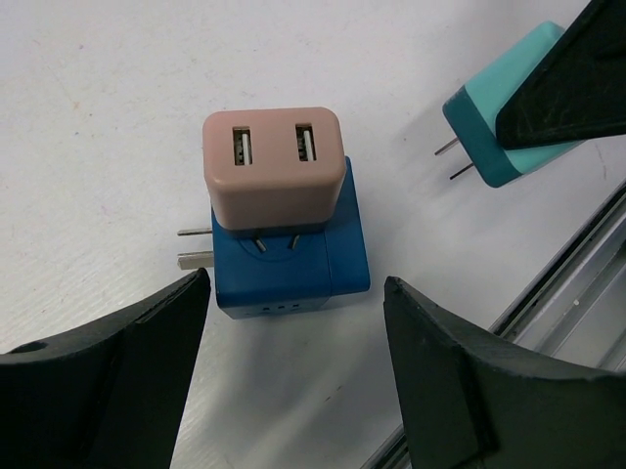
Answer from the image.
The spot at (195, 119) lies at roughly 22 cm from the camera.
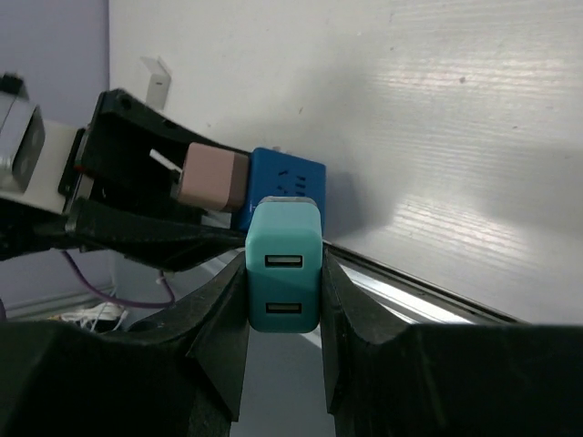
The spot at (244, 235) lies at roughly 26 cm from the camera.
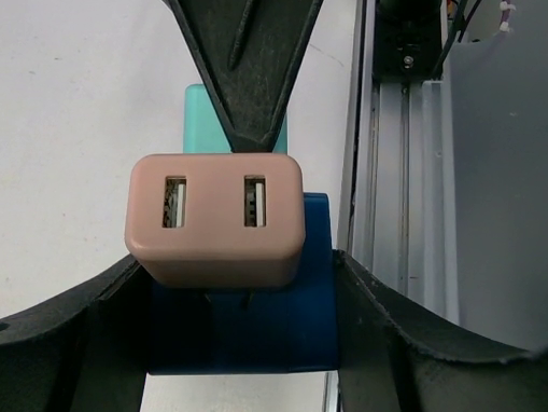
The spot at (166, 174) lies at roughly 9 cm from the camera.
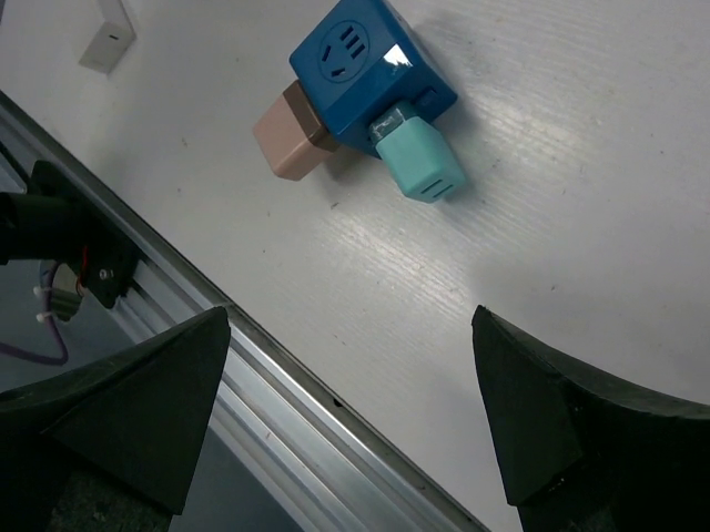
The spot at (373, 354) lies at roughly 28 cm from the camera.
